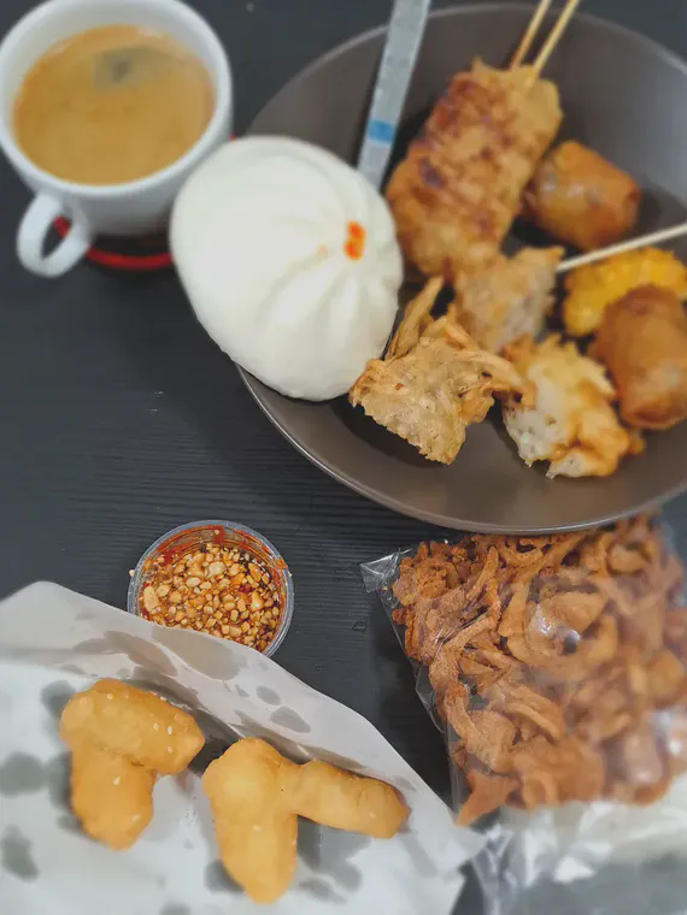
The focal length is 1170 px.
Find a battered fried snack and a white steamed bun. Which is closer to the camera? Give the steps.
Battered fried snack: at (471, 169), depth ≈ 49.1 cm
White steamed bun: at (289, 263), depth ≈ 43.6 cm
Compare the depths: 43.6 < 49.1
Closer to the camera: white steamed bun
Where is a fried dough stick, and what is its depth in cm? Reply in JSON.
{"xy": [277, 806], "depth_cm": 43.1}
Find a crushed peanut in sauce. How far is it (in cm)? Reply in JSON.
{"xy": [213, 595], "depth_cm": 48.1}
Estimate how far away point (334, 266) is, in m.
0.440
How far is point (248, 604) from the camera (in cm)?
48.0
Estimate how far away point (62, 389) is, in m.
0.511
